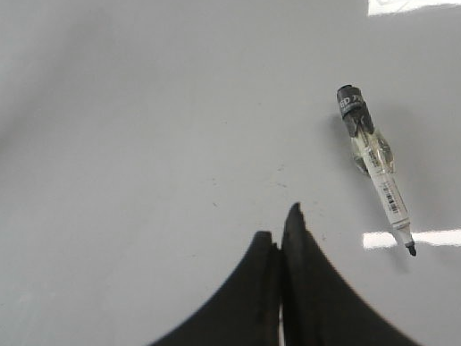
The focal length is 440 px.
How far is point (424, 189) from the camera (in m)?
0.342
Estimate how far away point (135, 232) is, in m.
0.359
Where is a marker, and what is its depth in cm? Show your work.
Position in the image: (370, 147)
Endpoints: (339, 90), (409, 226)
Apparent size = √((409 − 339)² + (226 − 90)²) = 153 px
Actual size ≈ 11.4 cm
Distance = focal length × actual size ÷ apparent size = 440 × 11.4 ÷ 153 = 32.8 cm
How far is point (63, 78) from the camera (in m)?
0.402
